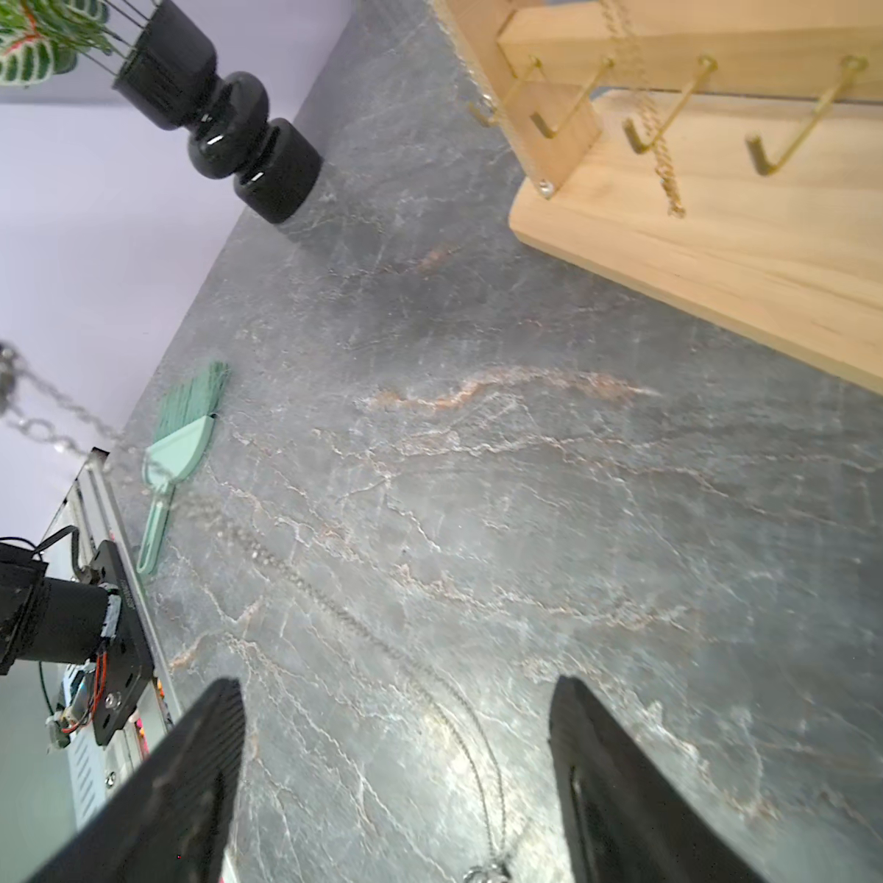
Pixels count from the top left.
(1) How far must the fingertips go to be at the small gold hook at (x=703, y=62) in meters? No need to be exact.
Solution: 0.18
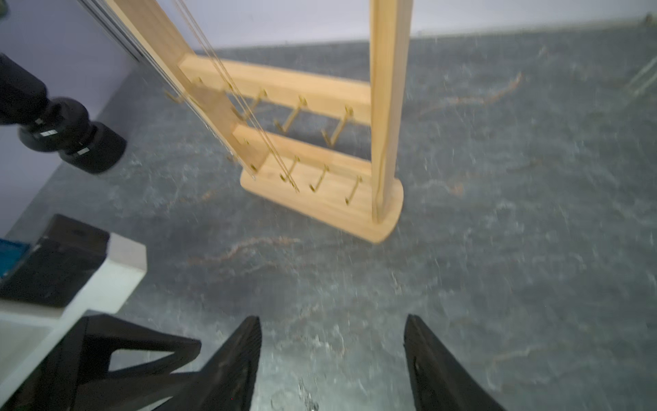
(2) How far must the fingertips go to be at the small gold hook at (x=316, y=187) in meters? No need to be exact.
Solution: 0.25
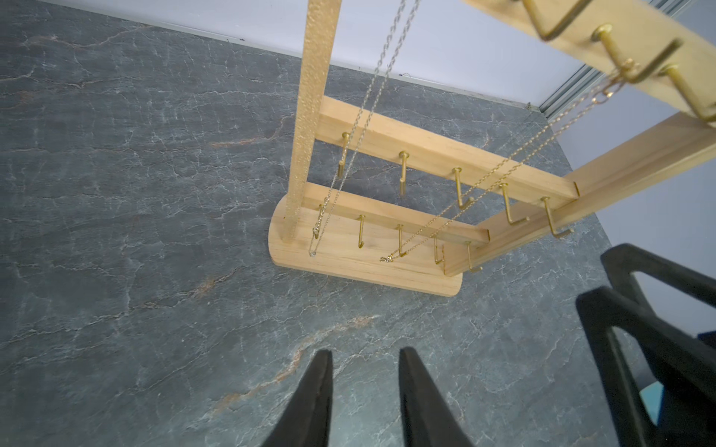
(3) How far must the fingertips go to be at the hook at (x=545, y=199) in meters? No need to be exact.
Solution: 0.18
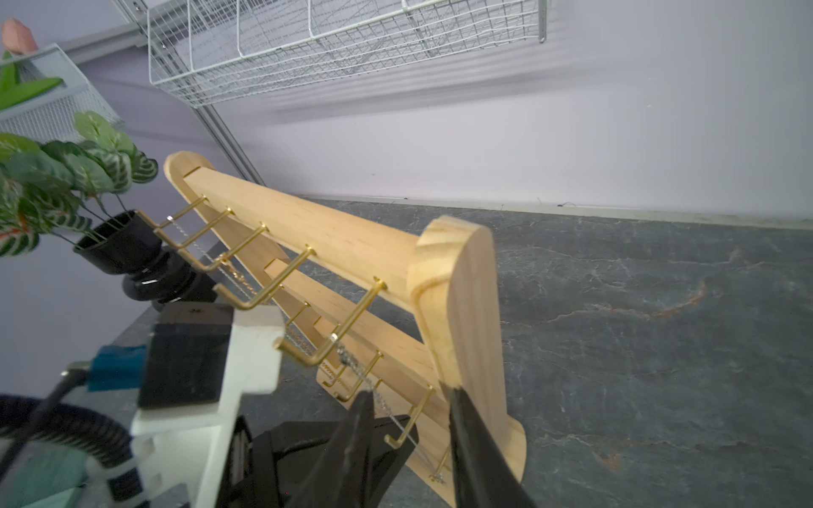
(4) How far must the fingertips go to be at the gold hook at (x=266, y=293) in meters? No need to be exact.
Solution: 0.07
